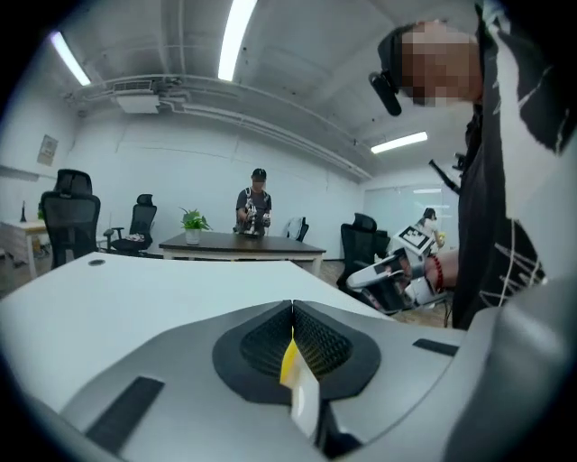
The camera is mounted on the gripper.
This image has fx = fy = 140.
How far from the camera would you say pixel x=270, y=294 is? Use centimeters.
It's about 34.8 cm away.
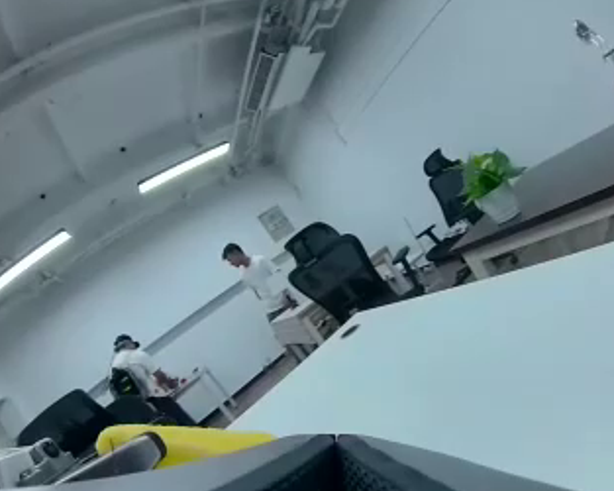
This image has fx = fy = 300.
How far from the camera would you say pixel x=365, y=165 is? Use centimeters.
It's about 370.6 cm away.
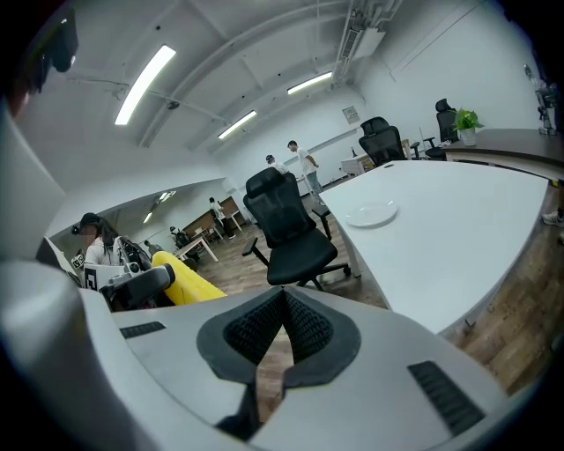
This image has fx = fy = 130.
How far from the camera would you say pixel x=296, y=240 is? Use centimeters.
It's about 114.0 cm away.
